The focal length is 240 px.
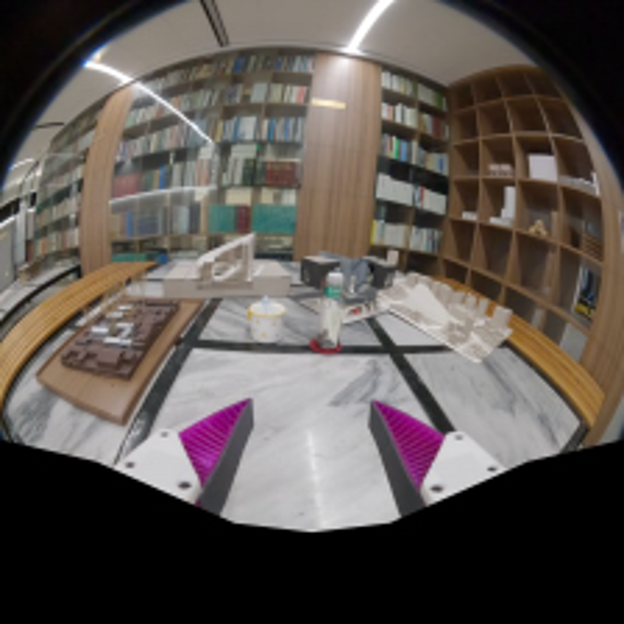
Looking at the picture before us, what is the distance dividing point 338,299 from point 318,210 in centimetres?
189.2

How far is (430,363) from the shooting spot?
633 millimetres

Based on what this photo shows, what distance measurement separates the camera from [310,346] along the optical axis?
0.667 m

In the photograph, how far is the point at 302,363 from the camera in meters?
0.595

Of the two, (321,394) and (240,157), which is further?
(240,157)

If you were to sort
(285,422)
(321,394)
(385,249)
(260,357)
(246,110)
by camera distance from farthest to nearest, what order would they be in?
(385,249) > (246,110) > (260,357) > (321,394) > (285,422)

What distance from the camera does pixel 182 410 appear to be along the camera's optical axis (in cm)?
39.2

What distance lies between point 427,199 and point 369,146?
2.881 ft

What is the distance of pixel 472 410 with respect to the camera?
1.455 ft

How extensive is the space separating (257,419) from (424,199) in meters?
2.742

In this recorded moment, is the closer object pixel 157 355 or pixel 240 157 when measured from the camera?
pixel 157 355

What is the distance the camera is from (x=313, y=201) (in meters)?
2.206

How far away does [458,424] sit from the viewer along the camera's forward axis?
0.408m

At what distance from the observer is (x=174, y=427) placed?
350mm

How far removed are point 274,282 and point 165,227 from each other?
1.965m

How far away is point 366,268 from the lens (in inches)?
35.26

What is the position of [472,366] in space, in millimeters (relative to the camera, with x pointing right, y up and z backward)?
(493, -170, -621)

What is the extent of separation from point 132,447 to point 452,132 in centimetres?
349.5

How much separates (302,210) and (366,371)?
2.007 metres

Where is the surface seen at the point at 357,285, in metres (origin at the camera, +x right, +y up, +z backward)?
(0.170, 0.096, -0.899)

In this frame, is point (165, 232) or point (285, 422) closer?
point (285, 422)

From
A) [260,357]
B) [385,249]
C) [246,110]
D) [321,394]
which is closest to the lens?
[321,394]

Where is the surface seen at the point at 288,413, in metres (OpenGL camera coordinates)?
(-0.046, -0.196, -0.437)
